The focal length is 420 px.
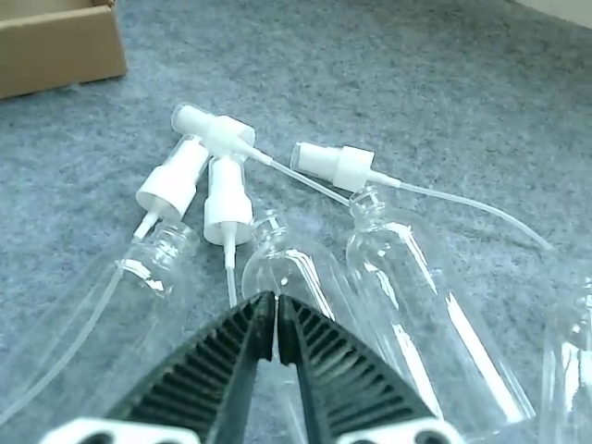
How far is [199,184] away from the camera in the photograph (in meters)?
0.214

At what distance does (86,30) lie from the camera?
0.210 m

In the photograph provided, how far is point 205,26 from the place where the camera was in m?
0.282

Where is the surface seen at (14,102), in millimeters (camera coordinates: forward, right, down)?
(223, -157, -65)

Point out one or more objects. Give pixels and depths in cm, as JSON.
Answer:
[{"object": "loose bottles", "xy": [415, 277], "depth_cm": 20.4}]

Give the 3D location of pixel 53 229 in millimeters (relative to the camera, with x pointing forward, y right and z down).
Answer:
(189, -115, 3)

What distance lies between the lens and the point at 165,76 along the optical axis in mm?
251

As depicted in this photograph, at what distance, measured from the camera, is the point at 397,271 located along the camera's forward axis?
0.669 feet

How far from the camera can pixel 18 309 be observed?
0.169 m

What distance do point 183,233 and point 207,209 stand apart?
0.019 metres

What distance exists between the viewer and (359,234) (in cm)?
20.7

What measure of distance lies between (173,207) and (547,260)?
0.192m

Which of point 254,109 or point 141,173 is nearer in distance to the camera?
point 141,173

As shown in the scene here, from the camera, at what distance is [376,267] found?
20.3 centimetres

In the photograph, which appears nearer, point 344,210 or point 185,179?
point 185,179

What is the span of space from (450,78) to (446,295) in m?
0.167

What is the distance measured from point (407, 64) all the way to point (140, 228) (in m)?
0.212

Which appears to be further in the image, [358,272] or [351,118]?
[351,118]
